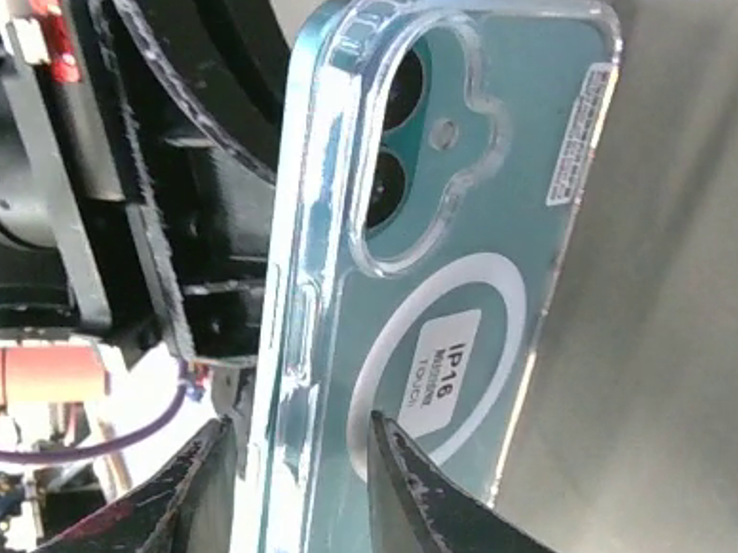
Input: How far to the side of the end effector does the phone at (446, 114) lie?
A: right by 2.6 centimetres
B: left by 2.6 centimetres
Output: A
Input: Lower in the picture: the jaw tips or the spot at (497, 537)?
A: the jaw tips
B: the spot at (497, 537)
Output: B
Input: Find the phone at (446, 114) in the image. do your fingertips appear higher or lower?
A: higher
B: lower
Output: B
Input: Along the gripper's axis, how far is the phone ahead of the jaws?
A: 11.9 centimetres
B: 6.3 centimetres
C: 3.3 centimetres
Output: C
